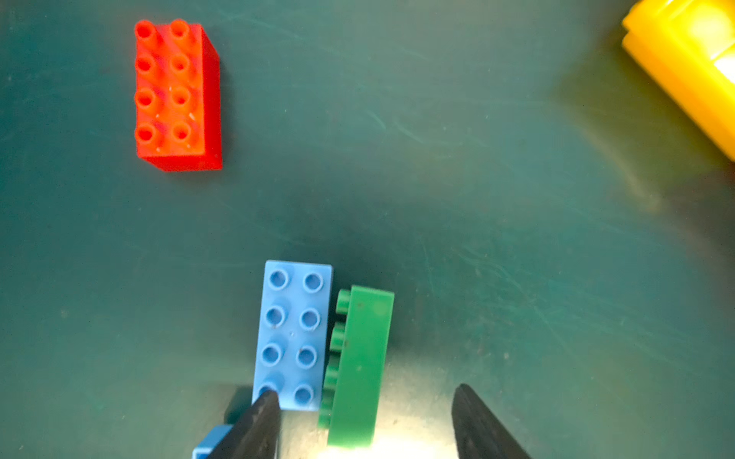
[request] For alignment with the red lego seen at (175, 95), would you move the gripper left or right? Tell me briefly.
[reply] Left, no doubt.
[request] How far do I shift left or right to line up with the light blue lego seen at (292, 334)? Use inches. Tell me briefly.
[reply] 1.3 inches to the left, approximately.
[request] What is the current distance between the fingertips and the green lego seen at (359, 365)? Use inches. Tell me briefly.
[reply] 0.7 inches in a straight line.
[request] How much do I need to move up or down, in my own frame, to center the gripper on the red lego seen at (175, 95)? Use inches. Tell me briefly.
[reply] 3.7 inches up.
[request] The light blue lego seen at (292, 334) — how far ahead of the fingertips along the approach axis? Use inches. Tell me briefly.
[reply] Close to 1.3 inches.
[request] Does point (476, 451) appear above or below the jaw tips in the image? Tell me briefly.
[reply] Point (476, 451) appears below the jaw tips in the image.
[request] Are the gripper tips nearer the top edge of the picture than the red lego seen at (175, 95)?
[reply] No.
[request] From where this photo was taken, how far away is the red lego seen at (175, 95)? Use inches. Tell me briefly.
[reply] Depth: 4.9 inches.
